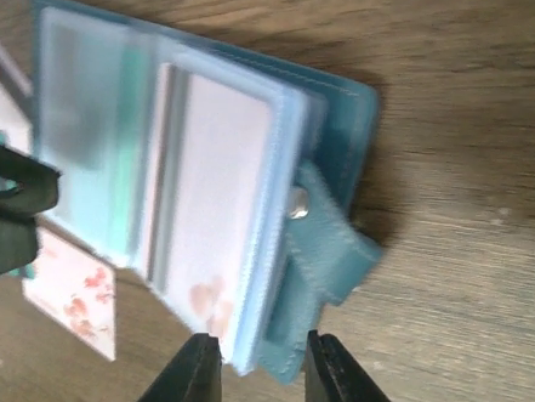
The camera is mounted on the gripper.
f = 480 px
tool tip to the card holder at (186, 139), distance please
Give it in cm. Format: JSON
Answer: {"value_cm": 8.2}
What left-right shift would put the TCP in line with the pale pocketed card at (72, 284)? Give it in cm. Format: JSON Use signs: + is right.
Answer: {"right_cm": -9.9}
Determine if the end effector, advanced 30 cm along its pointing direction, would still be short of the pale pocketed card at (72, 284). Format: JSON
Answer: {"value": false}
